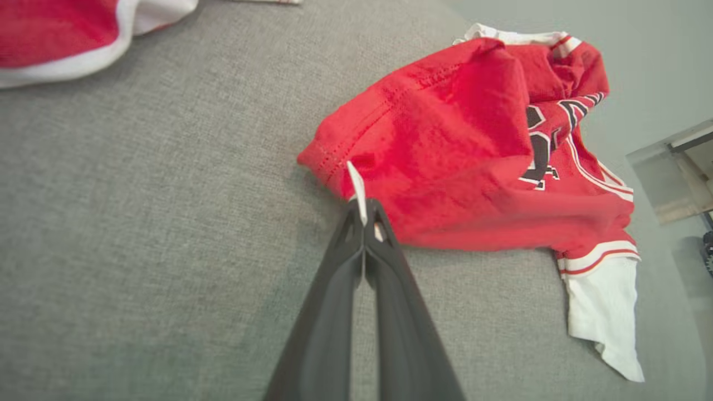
Please compare pixel column 269, row 127 and pixel column 304, row 21 and say which is nearer to the camera. Answer in a sentence.

Comparing pixel column 269, row 127 and pixel column 304, row 21, the smaller distance from the camera belongs to pixel column 269, row 127.

Camera-wise, pixel column 203, row 51 or pixel column 485, row 374, which is closer? Answer in a sentence.

From the camera's viewpoint, the closer of pixel column 203, row 51 and pixel column 485, row 374 is pixel column 203, row 51.

How far away from the viewer does pixel column 199, row 42 sit? Measure in centimetres. Answer in a sentence.

Along the camera's viewing axis, pixel column 199, row 42 is 13.6 cm out.

What's the range from the camera to pixel column 98, row 137? Measure in centimetres. Answer in a sentence.

The camera sees pixel column 98, row 137 at a depth of 10.4 cm.

